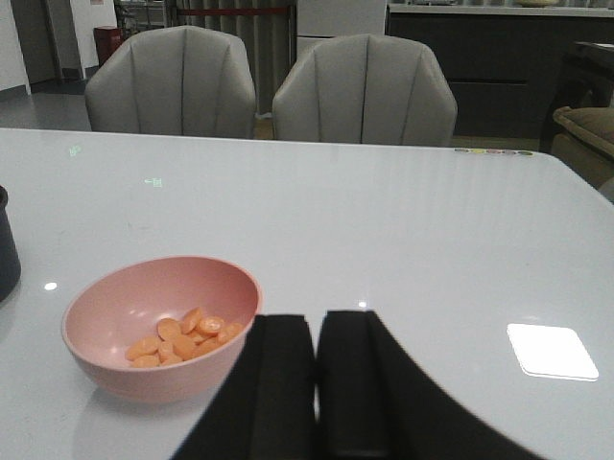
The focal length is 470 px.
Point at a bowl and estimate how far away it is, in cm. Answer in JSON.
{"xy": [120, 309], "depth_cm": 37.1}
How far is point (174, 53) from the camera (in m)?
1.340
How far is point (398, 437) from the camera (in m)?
0.076
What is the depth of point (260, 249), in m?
0.525
